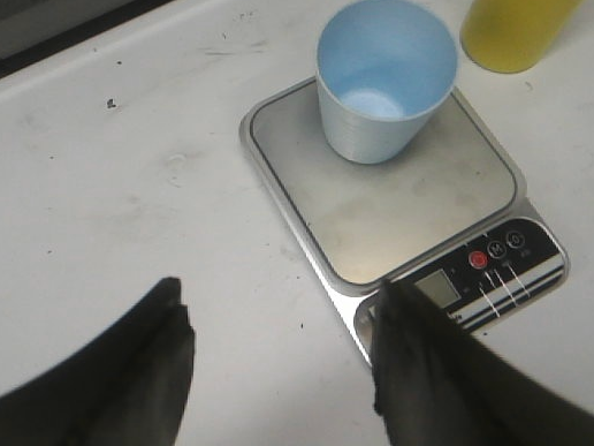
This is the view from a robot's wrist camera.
**Question:** Estimate depth: the spot at column 73, row 122. Use a full sentence.
**Answer:** From the lens, the spot at column 73, row 122 is about 41.0cm away.

**Question:** From where this photo was taken, how far away is the cup at column 386, row 80? Use a full sentence.
**Answer:** The scene depth at the cup at column 386, row 80 is 35.8cm.

**Question:** Identify whichever of the scale at column 403, row 198 and the spot at column 168, row 358 lies farther from the camera. Use a full sentence.
**Answer:** Of the scale at column 403, row 198 and the spot at column 168, row 358, the camera is farther from the scale at column 403, row 198.

**Question:** What is the depth value of the spot at column 508, row 339? Use a full sentence.
**Answer:** The camera is separated from the spot at column 508, row 339 by 36.7cm.

**Question:** In three-dimensional space, how far apart are the cup at column 386, row 80 and the scale at column 403, row 198? Use a full sentence.
**Answer:** The Euclidean distance from the cup at column 386, row 80 to the scale at column 403, row 198 measures 7.7cm.

**Question:** Along the viewing direction, how far away is the spot at column 591, row 324? Use a full sentence.
**Answer:** In camera coordinates, the spot at column 591, row 324 has a depth of 37.1cm.

